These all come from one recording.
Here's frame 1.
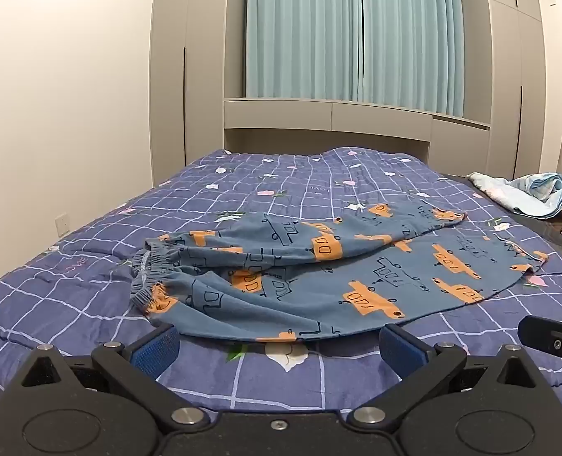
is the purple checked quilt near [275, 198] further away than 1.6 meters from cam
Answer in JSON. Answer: {"answer": false}
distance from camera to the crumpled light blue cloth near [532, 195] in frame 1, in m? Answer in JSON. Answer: {"answer_m": 1.013}
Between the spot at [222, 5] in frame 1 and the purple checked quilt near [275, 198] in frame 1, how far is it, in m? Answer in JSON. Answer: {"answer_m": 1.755}
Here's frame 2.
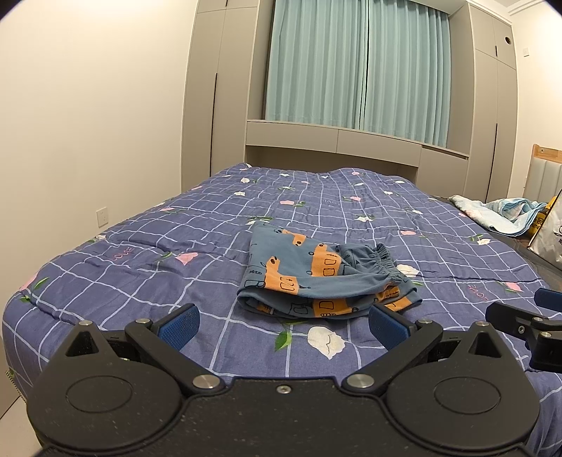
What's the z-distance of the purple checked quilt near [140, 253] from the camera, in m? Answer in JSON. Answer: {"answer_m": 0.397}
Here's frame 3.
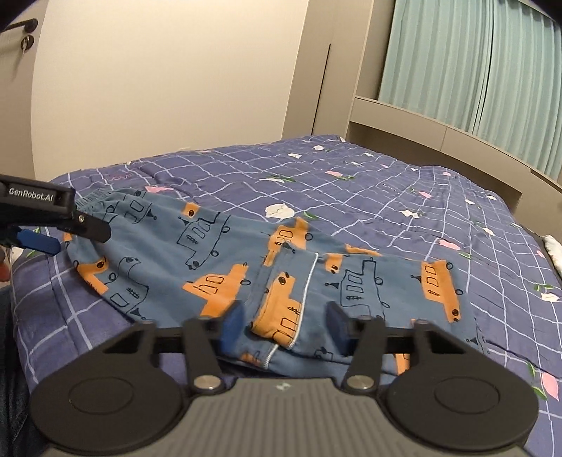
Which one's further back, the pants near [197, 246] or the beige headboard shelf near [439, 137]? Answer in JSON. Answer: {"answer": "beige headboard shelf"}
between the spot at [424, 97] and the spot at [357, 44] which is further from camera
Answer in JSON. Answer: {"answer": "spot at [424, 97]"}
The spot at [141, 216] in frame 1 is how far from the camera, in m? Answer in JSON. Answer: {"answer_m": 0.593}
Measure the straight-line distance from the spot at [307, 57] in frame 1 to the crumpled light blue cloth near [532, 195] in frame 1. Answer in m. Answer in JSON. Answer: {"answer_m": 1.883}
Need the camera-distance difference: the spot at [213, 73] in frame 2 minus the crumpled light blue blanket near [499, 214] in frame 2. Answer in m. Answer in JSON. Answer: {"answer_m": 0.730}
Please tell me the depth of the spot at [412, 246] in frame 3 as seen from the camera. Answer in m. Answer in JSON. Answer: {"answer_m": 0.350}
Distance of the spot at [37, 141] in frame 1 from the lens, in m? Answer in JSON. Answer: {"answer_m": 1.036}
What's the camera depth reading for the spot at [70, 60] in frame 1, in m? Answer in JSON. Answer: {"answer_m": 1.117}
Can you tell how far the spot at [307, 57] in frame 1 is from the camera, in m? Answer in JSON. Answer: {"answer_m": 2.184}
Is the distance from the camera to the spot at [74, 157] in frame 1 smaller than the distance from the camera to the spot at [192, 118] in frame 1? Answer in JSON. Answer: {"answer": true}
